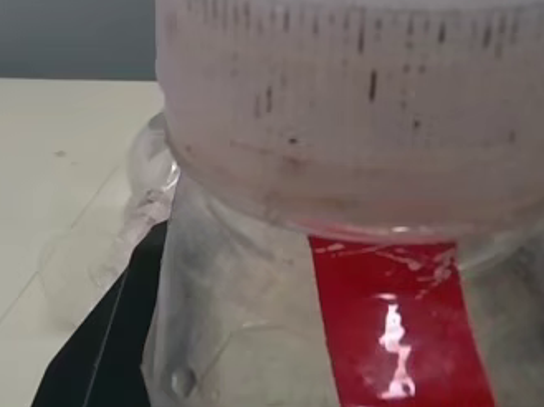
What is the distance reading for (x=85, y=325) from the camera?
73mm

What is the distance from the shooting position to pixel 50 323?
0.347 m

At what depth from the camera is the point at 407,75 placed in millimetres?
57

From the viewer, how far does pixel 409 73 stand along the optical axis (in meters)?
0.057

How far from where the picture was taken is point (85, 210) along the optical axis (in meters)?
0.431

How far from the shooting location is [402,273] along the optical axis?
0.061 m
